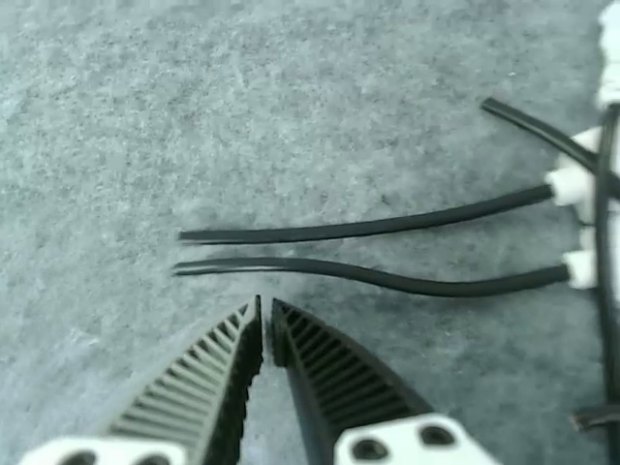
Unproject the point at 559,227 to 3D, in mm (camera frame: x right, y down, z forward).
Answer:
(81, 0, 138)

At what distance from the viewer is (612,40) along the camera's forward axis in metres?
0.14

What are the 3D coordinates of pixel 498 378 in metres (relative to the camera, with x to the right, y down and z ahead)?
(0.058, 0.044, 0.130)

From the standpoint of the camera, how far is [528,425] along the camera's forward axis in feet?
0.42

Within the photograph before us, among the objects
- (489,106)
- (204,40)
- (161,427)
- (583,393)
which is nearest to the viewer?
(161,427)

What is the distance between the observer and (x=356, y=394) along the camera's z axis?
0.291 ft

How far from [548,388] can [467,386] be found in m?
0.02

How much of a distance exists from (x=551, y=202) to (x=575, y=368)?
50 millimetres

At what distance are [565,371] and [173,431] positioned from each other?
112mm

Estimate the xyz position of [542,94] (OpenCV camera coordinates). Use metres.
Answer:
(0.081, -0.045, 0.148)

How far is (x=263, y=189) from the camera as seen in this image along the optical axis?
15.1 centimetres

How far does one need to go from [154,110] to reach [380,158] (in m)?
0.09

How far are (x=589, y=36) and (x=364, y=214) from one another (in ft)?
0.33

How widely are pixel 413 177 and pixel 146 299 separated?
0.10 metres

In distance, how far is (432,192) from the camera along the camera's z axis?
0.474ft

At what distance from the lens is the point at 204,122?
0.526 feet

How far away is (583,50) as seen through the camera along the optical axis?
0.15 m

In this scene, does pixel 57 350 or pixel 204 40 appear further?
pixel 204 40

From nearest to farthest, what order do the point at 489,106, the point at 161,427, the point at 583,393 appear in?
the point at 161,427
the point at 583,393
the point at 489,106

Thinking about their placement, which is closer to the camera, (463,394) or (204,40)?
(463,394)

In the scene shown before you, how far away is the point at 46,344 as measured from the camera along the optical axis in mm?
148

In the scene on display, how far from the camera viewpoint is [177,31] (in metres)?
0.17
